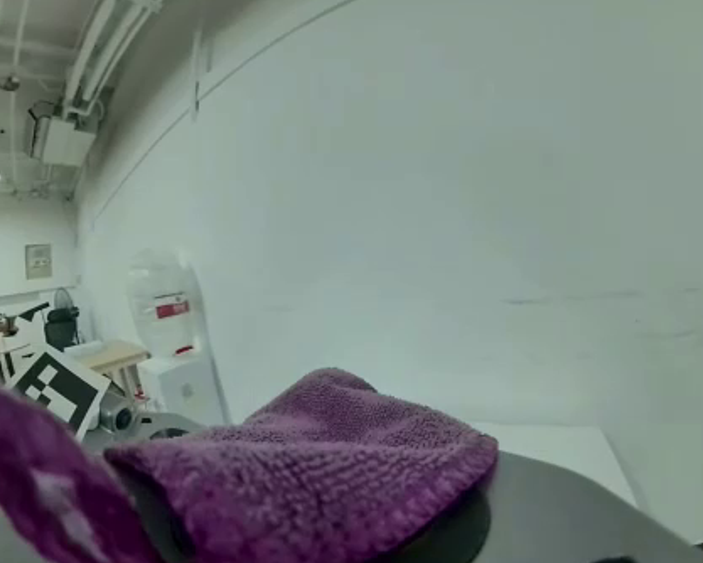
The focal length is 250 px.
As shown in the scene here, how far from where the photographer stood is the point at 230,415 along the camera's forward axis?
1118mm

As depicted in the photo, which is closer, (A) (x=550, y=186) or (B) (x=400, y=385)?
(A) (x=550, y=186)

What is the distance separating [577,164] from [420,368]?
25.55 inches

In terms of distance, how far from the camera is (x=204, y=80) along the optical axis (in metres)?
1.021

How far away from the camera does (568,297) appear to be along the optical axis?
484 mm

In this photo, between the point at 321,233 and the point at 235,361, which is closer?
the point at 321,233

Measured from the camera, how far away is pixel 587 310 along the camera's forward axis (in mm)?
464

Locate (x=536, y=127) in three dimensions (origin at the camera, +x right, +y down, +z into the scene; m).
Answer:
(0.443, -0.372, 0.477)

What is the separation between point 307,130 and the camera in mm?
768

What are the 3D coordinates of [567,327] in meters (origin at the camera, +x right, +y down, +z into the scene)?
(0.508, 0.107, 0.488)

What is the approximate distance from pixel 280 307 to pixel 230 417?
2.398ft

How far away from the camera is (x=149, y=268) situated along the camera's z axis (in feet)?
3.191

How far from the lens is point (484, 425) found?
0.556m

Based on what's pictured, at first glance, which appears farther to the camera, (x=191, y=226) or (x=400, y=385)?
(x=191, y=226)

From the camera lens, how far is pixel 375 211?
69.0 cm

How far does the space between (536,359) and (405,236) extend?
456mm

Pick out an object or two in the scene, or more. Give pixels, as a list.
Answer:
- cloth (302, 489)

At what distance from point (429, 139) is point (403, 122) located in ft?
0.297
